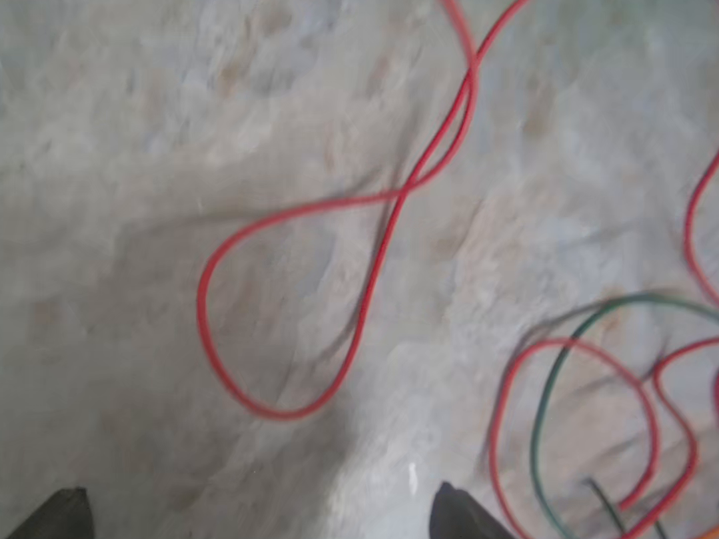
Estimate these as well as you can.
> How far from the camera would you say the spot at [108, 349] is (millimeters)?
Close to 89 millimeters.
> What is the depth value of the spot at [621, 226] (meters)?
Maybe 0.159 meters.
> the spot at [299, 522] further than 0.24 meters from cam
no
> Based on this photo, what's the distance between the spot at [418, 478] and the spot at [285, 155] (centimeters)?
Looks like 8.7 centimeters.
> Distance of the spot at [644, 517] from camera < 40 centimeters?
yes
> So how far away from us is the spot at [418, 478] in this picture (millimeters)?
I'd estimate 128 millimeters.
